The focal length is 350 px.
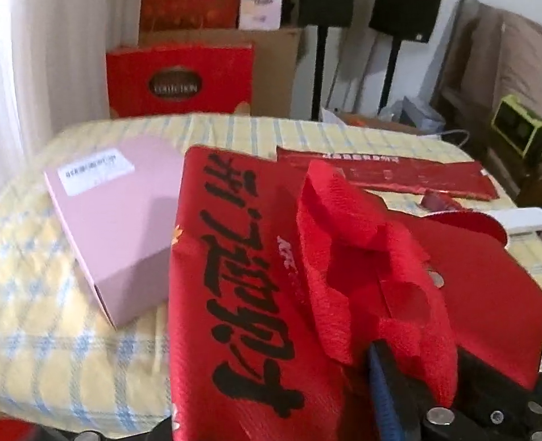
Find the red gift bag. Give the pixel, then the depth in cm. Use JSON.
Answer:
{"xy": [236, 293], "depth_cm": 10.4}

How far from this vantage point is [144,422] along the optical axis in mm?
152

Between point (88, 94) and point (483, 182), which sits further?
point (88, 94)

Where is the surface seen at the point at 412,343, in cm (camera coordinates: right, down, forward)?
(4.4, 3.8, 9.8)

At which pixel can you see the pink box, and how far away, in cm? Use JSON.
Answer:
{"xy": [117, 230], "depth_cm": 20.7}

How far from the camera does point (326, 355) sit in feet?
0.327

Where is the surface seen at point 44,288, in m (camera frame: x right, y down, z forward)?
(-0.170, 0.044, 0.218)

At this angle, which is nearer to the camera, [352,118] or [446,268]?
[446,268]

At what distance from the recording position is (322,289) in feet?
0.370

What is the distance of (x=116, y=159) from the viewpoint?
0.285m

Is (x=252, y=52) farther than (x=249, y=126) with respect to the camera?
Yes

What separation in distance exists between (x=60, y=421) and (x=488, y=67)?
1212 mm

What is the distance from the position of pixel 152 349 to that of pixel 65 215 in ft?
0.377

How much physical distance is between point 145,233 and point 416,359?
0.552 feet

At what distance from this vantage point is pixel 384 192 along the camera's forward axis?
1.112ft

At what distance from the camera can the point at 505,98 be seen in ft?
1.974

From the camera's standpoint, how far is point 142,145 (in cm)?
30.7

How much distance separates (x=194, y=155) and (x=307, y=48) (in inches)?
41.34

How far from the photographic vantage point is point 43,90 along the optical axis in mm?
413

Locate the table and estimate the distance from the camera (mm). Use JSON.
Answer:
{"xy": [20, 338], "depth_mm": 179}
